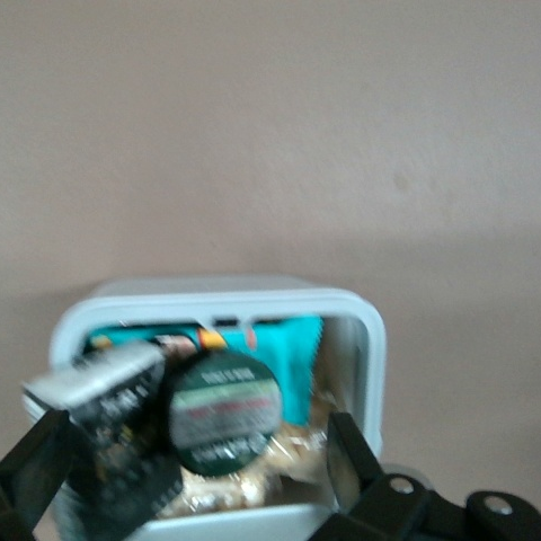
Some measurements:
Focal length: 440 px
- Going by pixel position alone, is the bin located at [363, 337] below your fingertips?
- No.
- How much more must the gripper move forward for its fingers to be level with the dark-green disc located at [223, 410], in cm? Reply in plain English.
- The approach depth from the fingertips to the dark-green disc located at [223, 410] is about 2.3 centimetres.
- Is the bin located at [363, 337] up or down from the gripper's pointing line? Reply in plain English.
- To aim directly at the bin located at [363, 337], the end effector must shift, in its own frame, up.
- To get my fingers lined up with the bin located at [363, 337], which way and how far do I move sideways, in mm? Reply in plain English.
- Relative to the jaws, the side-to-side position of the bin located at [363, 337] is 75 millimetres to the right.
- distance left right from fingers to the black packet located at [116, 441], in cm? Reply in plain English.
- The lateral offset of the black packet located at [116, 441] from the gripper fingertips is 3.2 centimetres to the left.
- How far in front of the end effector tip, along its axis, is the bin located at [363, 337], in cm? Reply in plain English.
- Projected onto the approach axis, the distance from the fingertips to the bin located at [363, 337] comes to 4.6 centimetres.
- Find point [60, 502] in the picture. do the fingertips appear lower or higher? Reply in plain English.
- The fingertips are higher in the picture.
